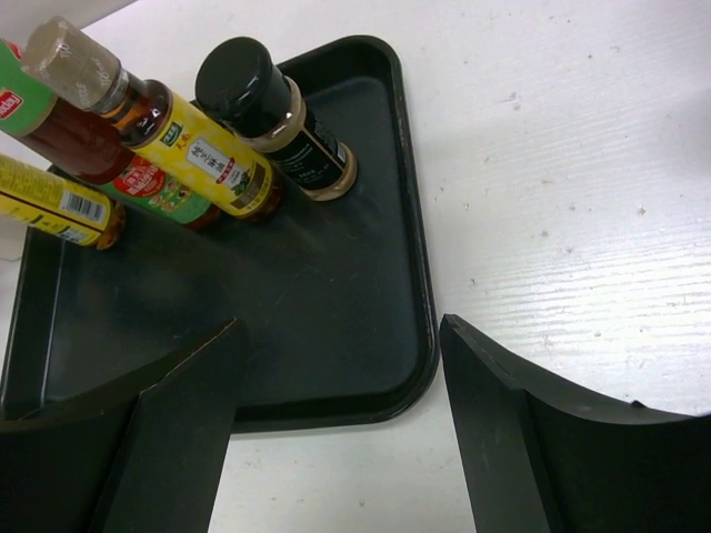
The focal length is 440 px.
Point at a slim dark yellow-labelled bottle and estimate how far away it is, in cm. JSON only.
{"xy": [38, 199], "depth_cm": 29.8}
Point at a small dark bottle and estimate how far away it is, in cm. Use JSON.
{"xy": [242, 91], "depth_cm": 19.1}
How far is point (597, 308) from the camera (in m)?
0.21
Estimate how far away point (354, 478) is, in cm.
23.3
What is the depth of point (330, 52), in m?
0.29
